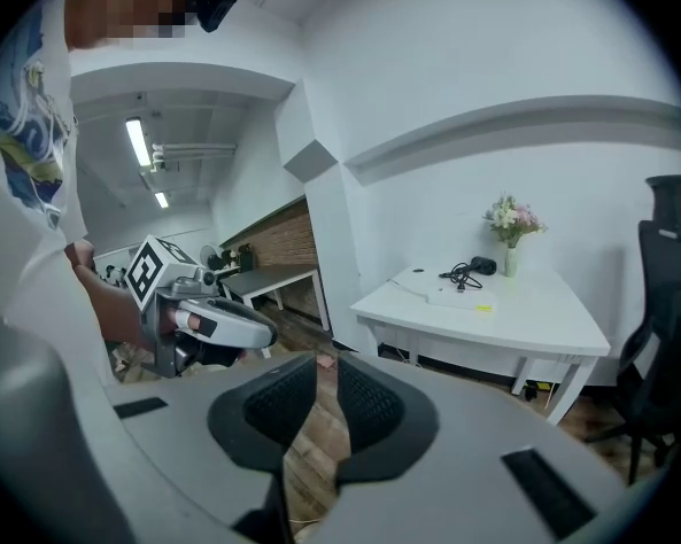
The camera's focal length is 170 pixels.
Operator: The point at (316, 195) vs the hair dryer @ (484, 264): is the first one nearer the camera?
(a) No
(b) Yes
Robot: a
Operator: Between the point at (340, 130) and the point at (291, 241), what's closest to the camera?
(a) the point at (291, 241)
(b) the point at (340, 130)
Robot: b
Operator: Please report the distance between the lens and the point at (409, 282).
(a) 0.8m
(b) 0.5m
Robot: a
Operator: Range to the point at (242, 192)?
(a) 2.5m
(b) 18.0m
(c) 4.9m
(d) 9.4m
Robot: a
Operator: Does the camera see the point at (284, 309) at a greater distance than the point at (214, 239)?
(a) No
(b) Yes
Robot: a
Operator: How much is the distance from the point at (284, 309) to the hair dryer @ (484, 264)?
(a) 2.7m
(b) 1.8m
(c) 4.1m
Robot: a
